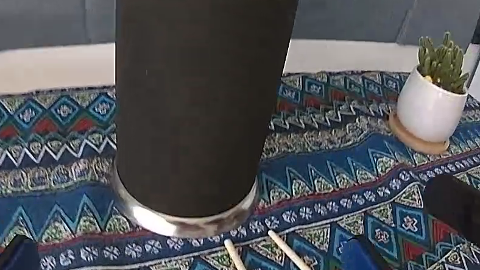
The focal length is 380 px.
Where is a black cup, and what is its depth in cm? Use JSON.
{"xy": [199, 96], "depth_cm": 19.7}
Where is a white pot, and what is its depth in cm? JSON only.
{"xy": [434, 96], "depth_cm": 33.0}
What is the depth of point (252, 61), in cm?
19.1
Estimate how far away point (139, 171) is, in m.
0.243
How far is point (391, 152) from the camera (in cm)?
33.7
